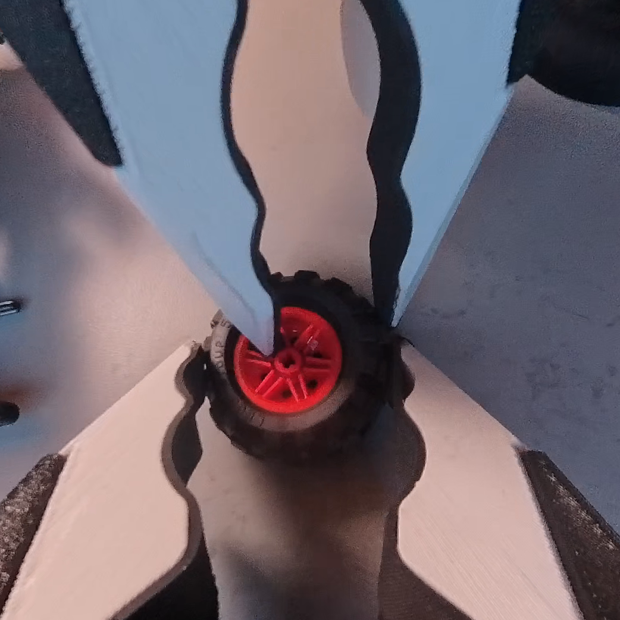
Compute the depth of the small red-hubbed wheel located at x=295, y=369 in camera coordinates. Reply in plain English. Answer: Depth: 13 centimetres.
How much is the distance from the small red-hubbed wheel located at x=295, y=369 to pixel x=591, y=326? Reply in plain English. Answer: Best guess: 10 centimetres.
How much distance separates the camera from pixel x=591, y=326? Reply in plain English. Answer: 15 centimetres, roughly.
Say the depth of pixel x=456, y=440. Reply in plain English. Answer: Close to 9 centimetres.
